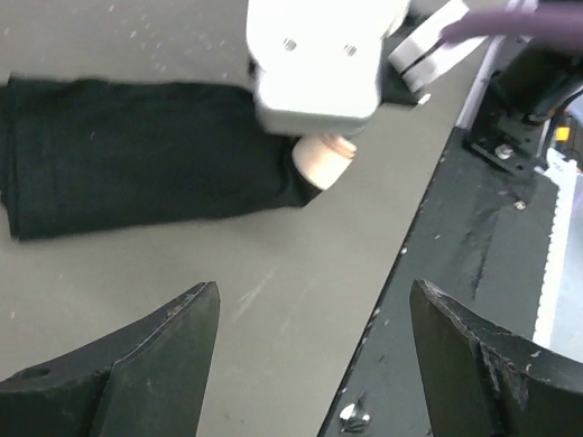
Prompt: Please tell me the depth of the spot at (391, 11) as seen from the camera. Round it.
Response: 14 centimetres or so.

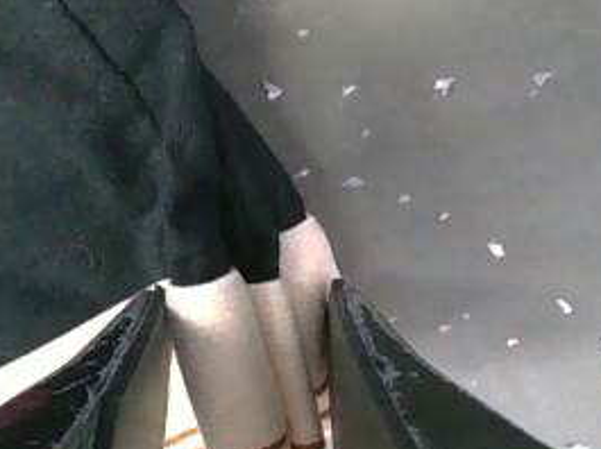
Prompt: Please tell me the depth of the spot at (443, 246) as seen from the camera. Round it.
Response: 15 centimetres or so.

